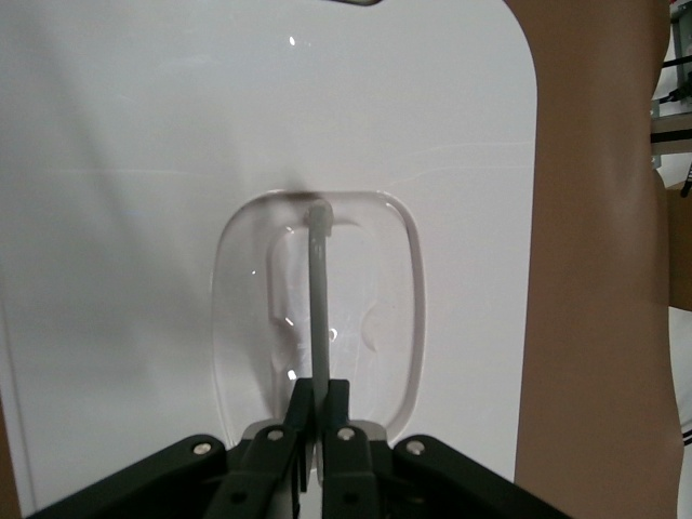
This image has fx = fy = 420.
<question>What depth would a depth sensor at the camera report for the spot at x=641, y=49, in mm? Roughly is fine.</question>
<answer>460</answer>
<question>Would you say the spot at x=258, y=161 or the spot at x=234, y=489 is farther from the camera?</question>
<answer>spot at x=258, y=161</answer>
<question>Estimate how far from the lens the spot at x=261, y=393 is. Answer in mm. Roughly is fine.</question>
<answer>191</answer>
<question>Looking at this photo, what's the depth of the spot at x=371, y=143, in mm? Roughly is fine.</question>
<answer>196</answer>
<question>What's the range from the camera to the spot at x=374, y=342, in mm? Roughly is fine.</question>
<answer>211</answer>
